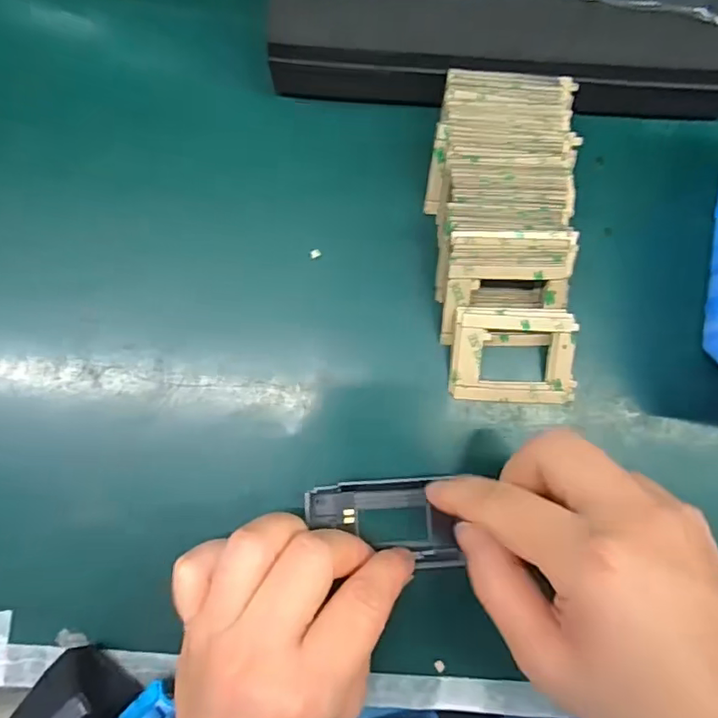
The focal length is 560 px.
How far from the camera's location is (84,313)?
30.2cm

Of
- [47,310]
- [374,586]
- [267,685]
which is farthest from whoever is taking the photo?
[47,310]

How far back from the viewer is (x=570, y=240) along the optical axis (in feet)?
0.784

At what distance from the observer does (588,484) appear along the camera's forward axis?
18.7 cm

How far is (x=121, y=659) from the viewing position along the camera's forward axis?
237 millimetres

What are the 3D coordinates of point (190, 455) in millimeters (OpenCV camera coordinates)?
(-76, 44, 254)

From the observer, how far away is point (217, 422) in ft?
0.836

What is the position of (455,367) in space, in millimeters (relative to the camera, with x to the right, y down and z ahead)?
(44, 4, 255)

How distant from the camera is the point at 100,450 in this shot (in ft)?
0.819

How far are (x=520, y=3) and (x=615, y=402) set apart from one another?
0.183 m

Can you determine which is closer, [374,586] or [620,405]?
[374,586]

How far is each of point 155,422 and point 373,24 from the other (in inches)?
7.86

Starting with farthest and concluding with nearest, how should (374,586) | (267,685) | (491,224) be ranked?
1. (491,224)
2. (374,586)
3. (267,685)

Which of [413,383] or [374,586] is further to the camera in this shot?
[413,383]

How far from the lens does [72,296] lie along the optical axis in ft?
0.985

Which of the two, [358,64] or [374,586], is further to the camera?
[358,64]

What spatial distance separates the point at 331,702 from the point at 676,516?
0.421 ft

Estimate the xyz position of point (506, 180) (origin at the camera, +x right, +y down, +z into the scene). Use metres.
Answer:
(0.063, -0.076, 0.239)

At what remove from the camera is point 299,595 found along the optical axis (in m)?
0.194

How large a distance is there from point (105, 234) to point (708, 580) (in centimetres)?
30.7

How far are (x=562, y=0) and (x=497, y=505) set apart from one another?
0.716ft

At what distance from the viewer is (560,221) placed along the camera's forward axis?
9.54 inches

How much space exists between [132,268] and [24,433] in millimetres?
101
